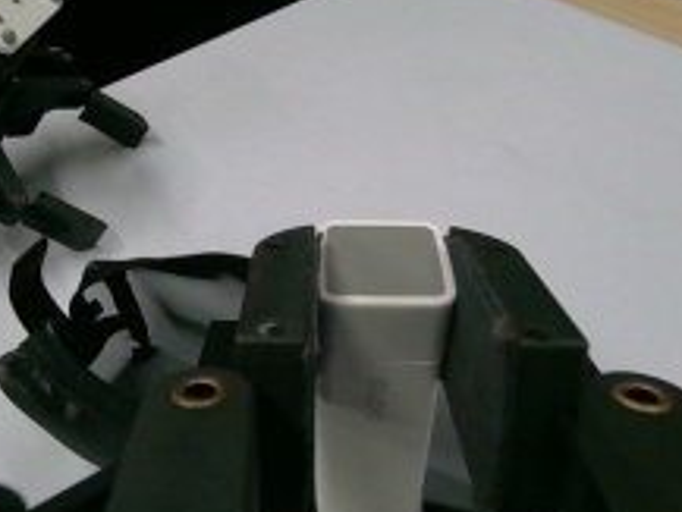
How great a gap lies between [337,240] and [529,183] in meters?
0.283

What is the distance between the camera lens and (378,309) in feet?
0.303

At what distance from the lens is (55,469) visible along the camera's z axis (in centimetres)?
28.2

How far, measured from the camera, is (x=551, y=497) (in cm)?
7.7

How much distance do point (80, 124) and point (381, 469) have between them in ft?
1.377

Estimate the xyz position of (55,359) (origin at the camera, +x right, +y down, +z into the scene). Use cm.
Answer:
(-9.9, 3.6, 23.3)

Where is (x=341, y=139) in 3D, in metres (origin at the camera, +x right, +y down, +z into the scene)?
(0.000, -0.071, 0.416)

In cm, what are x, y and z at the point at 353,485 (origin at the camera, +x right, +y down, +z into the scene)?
(0.2, 3.9, 11.7)

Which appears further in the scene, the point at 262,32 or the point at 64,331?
the point at 262,32

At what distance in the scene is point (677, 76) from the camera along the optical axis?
16.37 inches

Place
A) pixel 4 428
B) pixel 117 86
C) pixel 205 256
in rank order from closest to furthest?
pixel 205 256 < pixel 4 428 < pixel 117 86

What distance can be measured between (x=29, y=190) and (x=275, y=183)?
159mm

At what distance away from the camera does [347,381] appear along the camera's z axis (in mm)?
99

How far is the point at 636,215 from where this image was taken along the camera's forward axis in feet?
1.122

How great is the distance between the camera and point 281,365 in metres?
0.073

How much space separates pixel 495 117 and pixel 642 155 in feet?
0.280

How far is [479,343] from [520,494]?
17 mm

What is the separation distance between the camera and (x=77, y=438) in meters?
0.234

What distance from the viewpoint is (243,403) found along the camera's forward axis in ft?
0.225

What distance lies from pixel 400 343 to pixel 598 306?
0.237 m

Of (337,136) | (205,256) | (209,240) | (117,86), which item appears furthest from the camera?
(117,86)

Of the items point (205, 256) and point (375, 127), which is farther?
point (375, 127)

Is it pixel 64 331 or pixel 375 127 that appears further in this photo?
pixel 375 127
